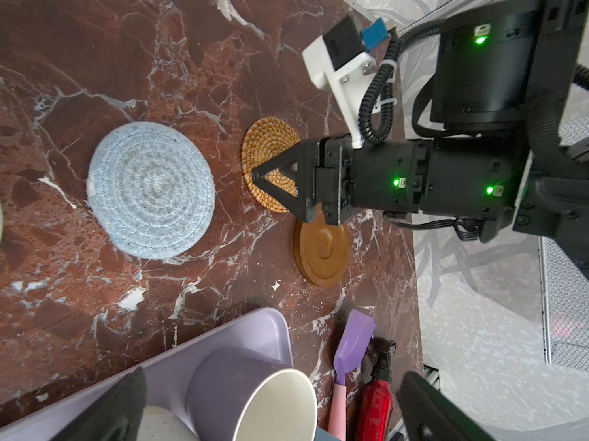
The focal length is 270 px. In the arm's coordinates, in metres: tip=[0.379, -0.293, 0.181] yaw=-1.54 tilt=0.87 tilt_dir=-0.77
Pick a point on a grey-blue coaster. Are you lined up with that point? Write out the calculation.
Grey-blue coaster: at (150, 186)
Where the gripper would land if lowered vertically: (135, 317)
Offset right in the picture ≈ 0.004 m
Offset up in the picture ≈ 0.102 m
Picture right, in the arm's axes = (cos(yaw), sin(yaw)) = (cos(-1.54), sin(-1.54)) = (0.031, -1.000)
Picture up, in the arm's axes = (-sin(yaw), cos(yaw)) = (1.000, 0.031)
Move = offset right × picture right + offset up × picture up = 0.004 × (0.031, -1.000) + 0.102 × (1.000, 0.031) = (0.102, -0.001) m
New position = tip + move = (0.379, -0.293) + (0.102, -0.001) = (0.481, -0.294) m
Distance to move = √(0.102² + (-0.001)²) = 0.102 m
Lined up (within 0.02 m)? 0.102 ≥ 0.02, so no
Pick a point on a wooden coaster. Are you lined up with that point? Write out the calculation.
Wooden coaster: at (271, 135)
Where the gripper would land if lowered vertically: (135, 317)
Offset right in the picture ≈ 0.136 m
Offset up in the picture ≈ 0.183 m
Picture right, in the arm's axes = (cos(yaw), sin(yaw)) = (cos(-1.54), sin(-1.54)) = (0.031, -1.000)
Picture up, in the arm's axes = (-sin(yaw), cos(yaw)) = (1.000, 0.031)
Move = offset right × picture right + offset up × picture up = 0.136 × (0.031, -1.000) + 0.183 × (1.000, 0.031) = (0.187, -0.130) m
New position = tip + move = (0.379, -0.293) + (0.187, -0.130) = (0.566, -0.423) m
Distance to move = √(0.187² + (-0.130)²) = 0.228 m
Lined up (within 0.02 m)? 0.228 ≥ 0.02, so no
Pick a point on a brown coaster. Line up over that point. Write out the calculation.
Brown coaster: at (321, 242)
Where the gripper would land if lowered vertically: (135, 317)
Offset right in the picture ≈ 0.232 m
Offset up in the picture ≈ 0.068 m
Picture right, in the arm's axes = (cos(yaw), sin(yaw)) = (cos(-1.54), sin(-1.54)) = (0.031, -1.000)
Picture up, in the arm's axes = (-sin(yaw), cos(yaw)) = (1.000, 0.031)
Move = offset right × picture right + offset up × picture up = 0.232 × (0.031, -1.000) + 0.068 × (1.000, 0.031) = (0.075, -0.230) m
New position = tip + move = (0.379, -0.293) + (0.075, -0.230) = (0.454, -0.523) m
Distance to move = √(0.075² + (-0.230)²) = 0.242 m
Lined up before moving (within 0.02 m)? 0.242 ≥ 0.02, so no
